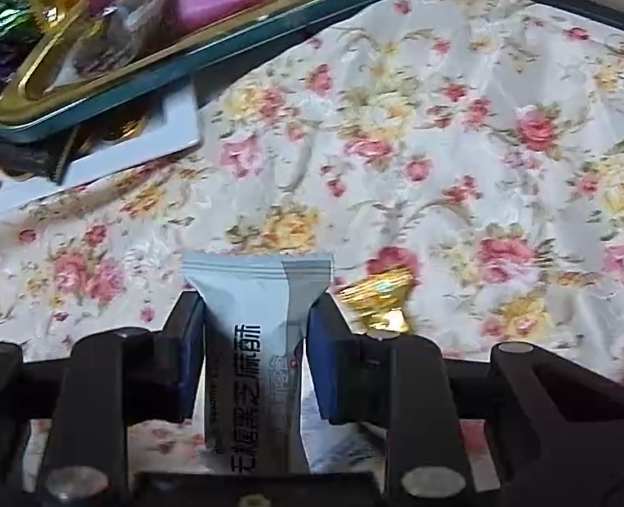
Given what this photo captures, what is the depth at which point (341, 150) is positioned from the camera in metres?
0.326

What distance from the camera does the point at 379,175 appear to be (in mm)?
313

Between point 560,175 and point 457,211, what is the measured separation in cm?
5.7

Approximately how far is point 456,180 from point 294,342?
202mm

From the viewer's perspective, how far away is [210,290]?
5.07 inches

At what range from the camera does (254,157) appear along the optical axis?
338 millimetres

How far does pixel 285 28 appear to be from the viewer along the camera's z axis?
339 mm

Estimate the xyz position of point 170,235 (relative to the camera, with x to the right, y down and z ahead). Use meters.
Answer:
(-0.080, -0.010, 0.343)

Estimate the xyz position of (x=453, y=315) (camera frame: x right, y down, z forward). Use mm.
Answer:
(67, 30, 284)

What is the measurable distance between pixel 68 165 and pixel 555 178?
28.9cm

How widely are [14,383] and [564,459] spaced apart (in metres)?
0.074

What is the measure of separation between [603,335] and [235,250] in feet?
0.635

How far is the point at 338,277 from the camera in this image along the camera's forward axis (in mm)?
304

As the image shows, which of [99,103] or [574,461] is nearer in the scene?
[574,461]

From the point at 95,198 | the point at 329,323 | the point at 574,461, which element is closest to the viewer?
the point at 574,461

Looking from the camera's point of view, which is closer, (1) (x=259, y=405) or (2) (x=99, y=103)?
(1) (x=259, y=405)

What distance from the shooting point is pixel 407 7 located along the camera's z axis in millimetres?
326

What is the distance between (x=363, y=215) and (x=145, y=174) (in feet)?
0.457

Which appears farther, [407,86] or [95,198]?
[95,198]

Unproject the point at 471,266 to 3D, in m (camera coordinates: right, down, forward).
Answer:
(0.077, 0.008, 0.289)

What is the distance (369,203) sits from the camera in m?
0.309

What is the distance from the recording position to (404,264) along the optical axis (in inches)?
11.72

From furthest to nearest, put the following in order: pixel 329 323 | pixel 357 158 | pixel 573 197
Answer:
pixel 357 158 → pixel 573 197 → pixel 329 323
